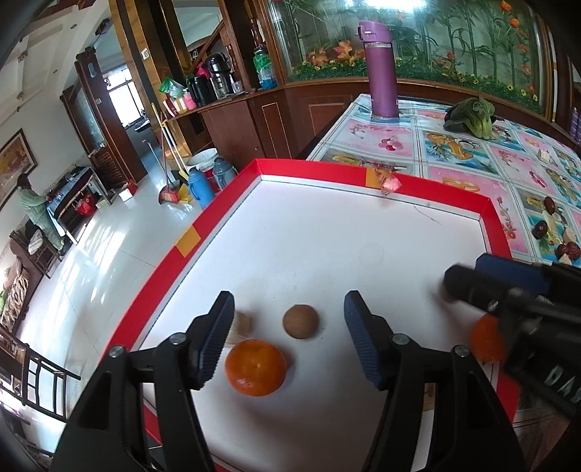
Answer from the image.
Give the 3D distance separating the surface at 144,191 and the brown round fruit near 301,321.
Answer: About 3.034 meters.
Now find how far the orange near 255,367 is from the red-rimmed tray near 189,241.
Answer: The distance is about 0.124 meters.
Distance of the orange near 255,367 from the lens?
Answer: 0.096 meters.
